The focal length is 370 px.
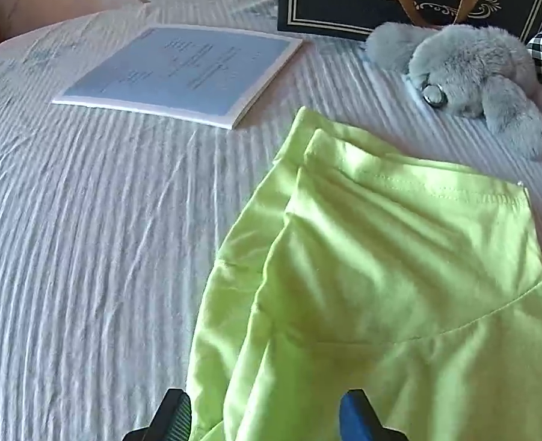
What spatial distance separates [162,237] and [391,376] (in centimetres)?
14.6

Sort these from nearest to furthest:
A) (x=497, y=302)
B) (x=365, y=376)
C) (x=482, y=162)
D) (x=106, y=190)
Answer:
(x=365, y=376) < (x=497, y=302) < (x=106, y=190) < (x=482, y=162)

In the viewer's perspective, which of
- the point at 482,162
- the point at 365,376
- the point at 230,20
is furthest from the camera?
the point at 230,20

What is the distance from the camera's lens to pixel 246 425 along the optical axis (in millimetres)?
128

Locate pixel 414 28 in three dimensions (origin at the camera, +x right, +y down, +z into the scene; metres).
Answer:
(0.132, -0.191, 0.304)

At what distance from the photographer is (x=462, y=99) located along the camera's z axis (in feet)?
0.900

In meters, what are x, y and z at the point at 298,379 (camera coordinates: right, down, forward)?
(0.012, 0.066, 0.146)

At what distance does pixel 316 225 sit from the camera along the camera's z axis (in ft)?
0.660

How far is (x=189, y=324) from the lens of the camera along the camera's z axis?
17.8 centimetres

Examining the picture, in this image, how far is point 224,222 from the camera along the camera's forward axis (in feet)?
0.711

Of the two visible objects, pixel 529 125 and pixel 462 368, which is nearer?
pixel 462 368

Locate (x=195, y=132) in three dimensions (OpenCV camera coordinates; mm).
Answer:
(-54, -67, 267)

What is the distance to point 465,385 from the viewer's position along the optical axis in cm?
14.8

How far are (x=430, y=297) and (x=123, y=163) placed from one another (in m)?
0.215

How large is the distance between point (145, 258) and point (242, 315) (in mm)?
69

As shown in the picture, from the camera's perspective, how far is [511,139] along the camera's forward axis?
0.903ft

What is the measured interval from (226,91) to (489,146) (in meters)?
0.223

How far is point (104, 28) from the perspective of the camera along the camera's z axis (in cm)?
41.3

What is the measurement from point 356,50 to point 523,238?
0.255 metres

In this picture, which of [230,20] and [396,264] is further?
[230,20]

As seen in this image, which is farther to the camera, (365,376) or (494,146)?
(494,146)

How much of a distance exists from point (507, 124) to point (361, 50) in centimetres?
16.5

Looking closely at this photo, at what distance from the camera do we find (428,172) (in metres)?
0.220
